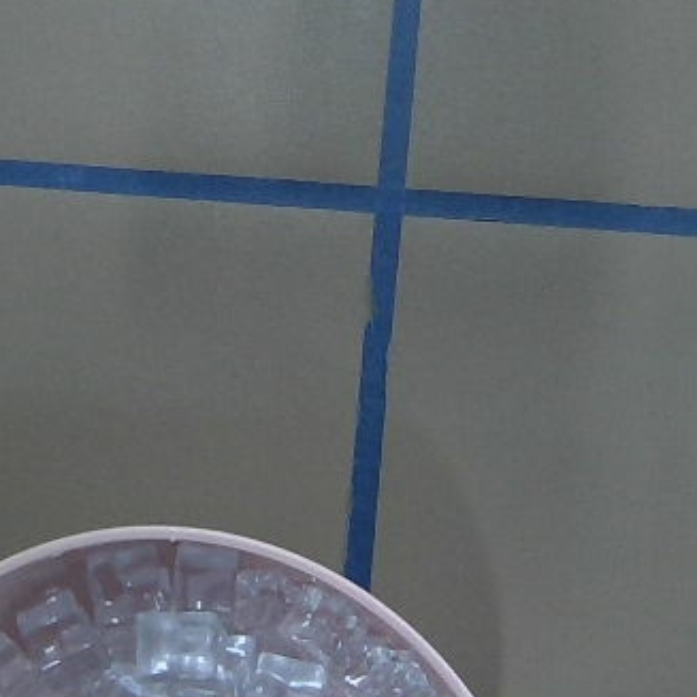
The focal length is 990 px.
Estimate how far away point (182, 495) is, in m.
0.36
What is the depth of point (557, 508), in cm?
35.3
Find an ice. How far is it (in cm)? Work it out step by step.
Pixel: (203, 570)
Opposite edges: (176, 574), (233, 581)
Size in the image = √((233 - 176)² + (581 - 574)²) = 57 px
Actual size ≈ 1.8 cm
Depth = focal length · actual size / size in the image = 990 · 1.8 / 57 = 31.3 cm
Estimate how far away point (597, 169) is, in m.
0.36
